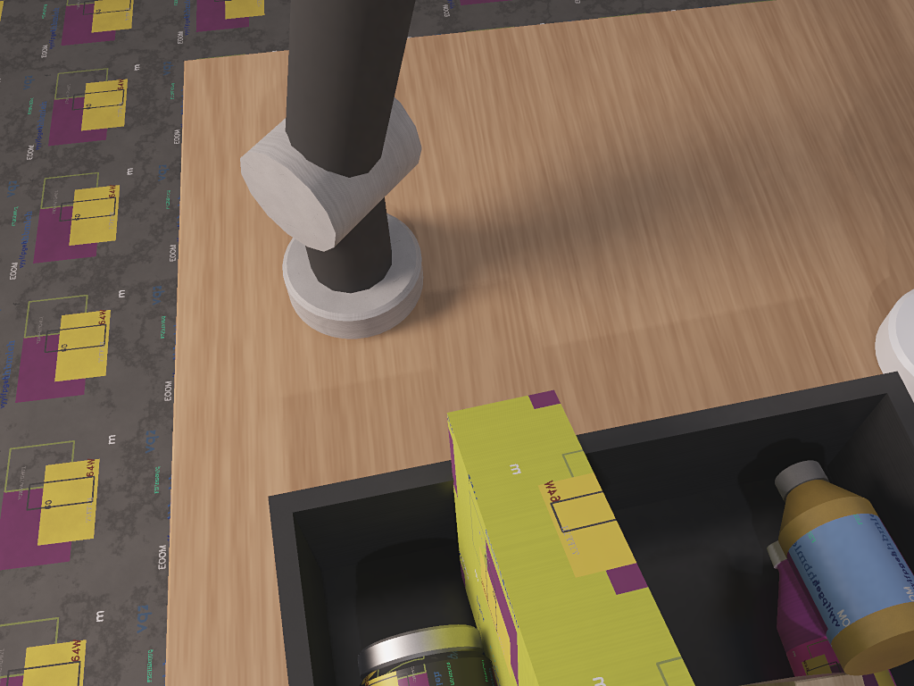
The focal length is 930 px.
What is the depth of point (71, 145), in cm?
205.9
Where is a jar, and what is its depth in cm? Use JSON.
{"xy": [427, 659], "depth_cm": 51.5}
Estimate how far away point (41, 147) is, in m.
2.056
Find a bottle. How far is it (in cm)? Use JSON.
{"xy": [847, 571], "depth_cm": 52.1}
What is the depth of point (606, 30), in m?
0.926
